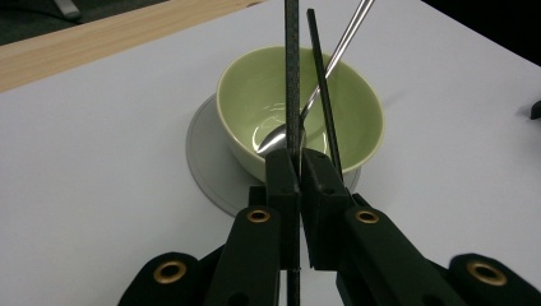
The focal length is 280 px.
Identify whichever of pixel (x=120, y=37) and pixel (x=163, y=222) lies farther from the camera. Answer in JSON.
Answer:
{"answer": "pixel (x=120, y=37)"}
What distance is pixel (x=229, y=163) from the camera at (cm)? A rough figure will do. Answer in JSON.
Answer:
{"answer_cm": 23}
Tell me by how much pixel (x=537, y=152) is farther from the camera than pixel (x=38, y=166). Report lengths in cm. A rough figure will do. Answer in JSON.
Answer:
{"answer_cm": 9}
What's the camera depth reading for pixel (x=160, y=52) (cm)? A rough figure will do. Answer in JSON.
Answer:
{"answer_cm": 30}
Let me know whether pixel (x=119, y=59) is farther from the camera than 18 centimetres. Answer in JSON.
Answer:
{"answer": true}
